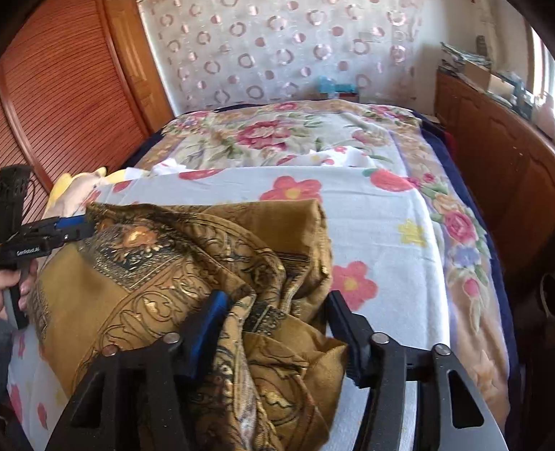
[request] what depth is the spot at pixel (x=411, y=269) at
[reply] ~144 millimetres
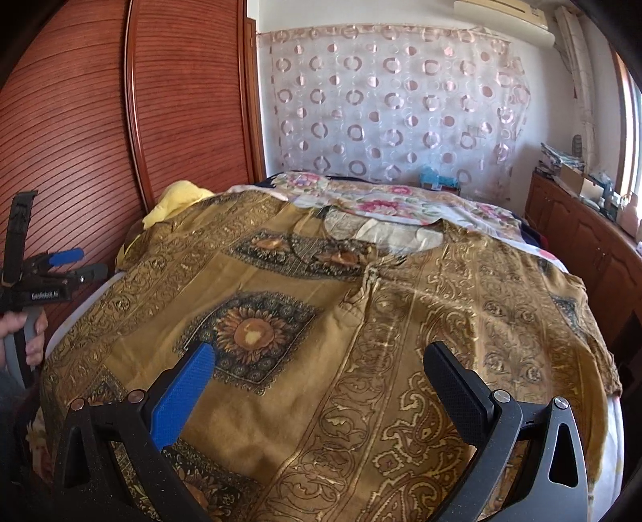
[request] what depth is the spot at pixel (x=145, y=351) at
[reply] ~201 millimetres
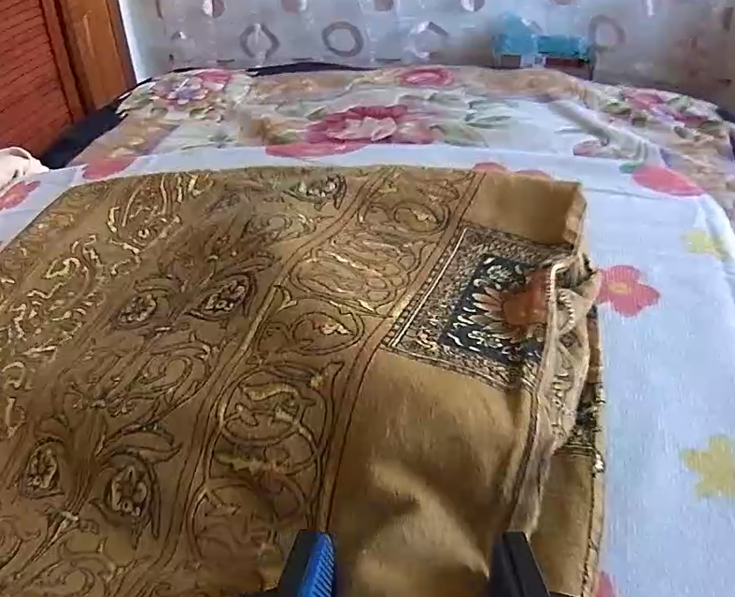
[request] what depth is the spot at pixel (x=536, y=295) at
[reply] ~174 millimetres
